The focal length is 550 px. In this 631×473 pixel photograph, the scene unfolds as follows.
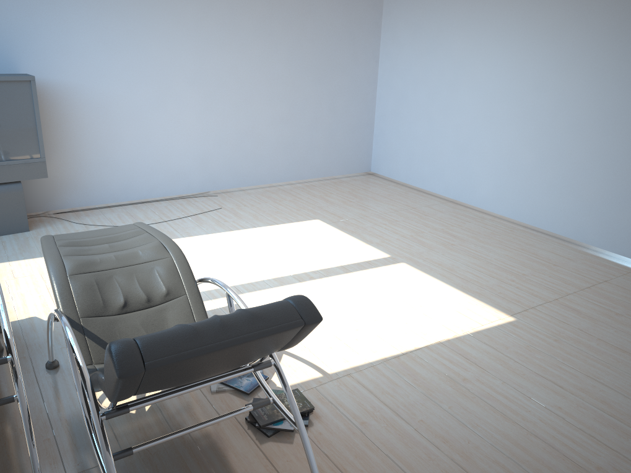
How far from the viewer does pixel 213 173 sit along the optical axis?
673 centimetres

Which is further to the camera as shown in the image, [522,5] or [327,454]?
[522,5]

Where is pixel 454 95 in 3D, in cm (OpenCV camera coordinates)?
(167, -170, 658)

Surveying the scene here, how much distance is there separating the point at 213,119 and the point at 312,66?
1.51 m

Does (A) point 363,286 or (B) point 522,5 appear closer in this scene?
(A) point 363,286

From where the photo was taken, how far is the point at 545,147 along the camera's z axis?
5695mm

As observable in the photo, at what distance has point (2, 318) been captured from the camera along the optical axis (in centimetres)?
251

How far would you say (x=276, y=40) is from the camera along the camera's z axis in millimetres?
6659

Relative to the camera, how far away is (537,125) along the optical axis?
573 centimetres

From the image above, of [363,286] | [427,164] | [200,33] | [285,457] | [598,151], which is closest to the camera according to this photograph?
[285,457]

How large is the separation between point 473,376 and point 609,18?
3683 millimetres

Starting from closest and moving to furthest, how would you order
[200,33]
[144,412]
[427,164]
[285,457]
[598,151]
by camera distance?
[285,457]
[144,412]
[598,151]
[200,33]
[427,164]

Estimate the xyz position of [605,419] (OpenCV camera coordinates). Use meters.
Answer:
(1.56, 0.99, 2.96)

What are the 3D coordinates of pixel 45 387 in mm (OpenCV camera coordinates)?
(-1490, 836, 3029)

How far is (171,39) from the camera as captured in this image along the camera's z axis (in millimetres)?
5973

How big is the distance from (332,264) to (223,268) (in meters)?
0.95

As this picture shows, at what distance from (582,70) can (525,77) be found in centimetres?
63

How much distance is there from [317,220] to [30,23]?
338 cm

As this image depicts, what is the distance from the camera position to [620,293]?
14.8 ft

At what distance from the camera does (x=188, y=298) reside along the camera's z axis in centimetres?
299

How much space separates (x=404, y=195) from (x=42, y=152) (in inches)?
165

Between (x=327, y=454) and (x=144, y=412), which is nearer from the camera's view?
(x=327, y=454)

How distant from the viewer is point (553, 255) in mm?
5261
